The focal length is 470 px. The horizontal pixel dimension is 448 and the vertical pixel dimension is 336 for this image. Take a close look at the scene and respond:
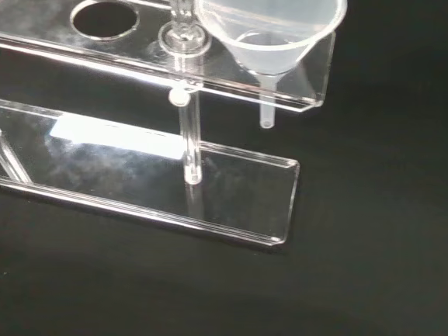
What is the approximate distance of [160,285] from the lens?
0.408m

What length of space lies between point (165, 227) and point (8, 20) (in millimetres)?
212

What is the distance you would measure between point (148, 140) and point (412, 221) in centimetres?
27.4

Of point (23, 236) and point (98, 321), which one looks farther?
point (23, 236)

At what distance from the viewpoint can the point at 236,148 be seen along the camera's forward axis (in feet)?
1.616

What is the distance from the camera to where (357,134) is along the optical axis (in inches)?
20.10

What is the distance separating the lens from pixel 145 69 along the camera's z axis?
0.311m

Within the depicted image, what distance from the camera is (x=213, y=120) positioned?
51.9 cm

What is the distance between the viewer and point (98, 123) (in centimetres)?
51.1

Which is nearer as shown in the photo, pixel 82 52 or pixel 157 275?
pixel 82 52

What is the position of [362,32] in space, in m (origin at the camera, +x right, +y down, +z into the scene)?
(0.179, -0.175, 0.611)

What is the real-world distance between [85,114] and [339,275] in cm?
31.2

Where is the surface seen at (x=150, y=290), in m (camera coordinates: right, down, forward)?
(-0.062, 0.104, 0.405)

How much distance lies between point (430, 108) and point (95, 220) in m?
0.381

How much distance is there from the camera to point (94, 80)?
0.550 meters

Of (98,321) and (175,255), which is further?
(175,255)

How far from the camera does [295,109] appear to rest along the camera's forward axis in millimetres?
303

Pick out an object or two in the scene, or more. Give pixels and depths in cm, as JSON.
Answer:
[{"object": "funnel", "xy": [269, 20], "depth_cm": 31.6}]
